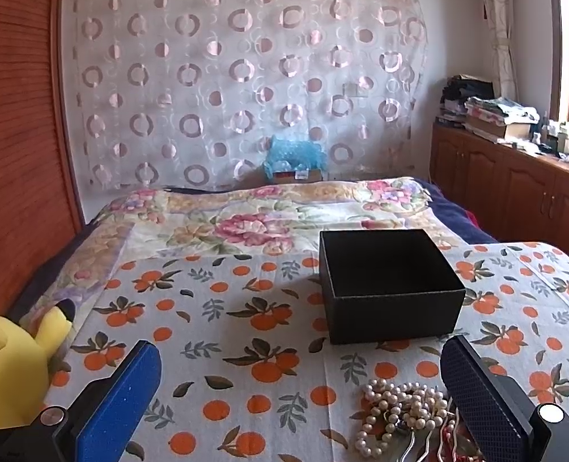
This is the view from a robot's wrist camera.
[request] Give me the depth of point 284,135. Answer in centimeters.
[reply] 214 cm
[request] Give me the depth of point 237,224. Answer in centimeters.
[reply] 126 cm
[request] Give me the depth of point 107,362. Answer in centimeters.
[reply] 29 cm
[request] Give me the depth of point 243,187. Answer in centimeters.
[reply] 221 cm
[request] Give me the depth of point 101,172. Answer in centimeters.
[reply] 203 cm
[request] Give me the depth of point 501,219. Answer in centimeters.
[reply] 160 cm
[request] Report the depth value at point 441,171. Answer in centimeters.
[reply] 216 cm
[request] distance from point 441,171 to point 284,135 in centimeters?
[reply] 107 cm
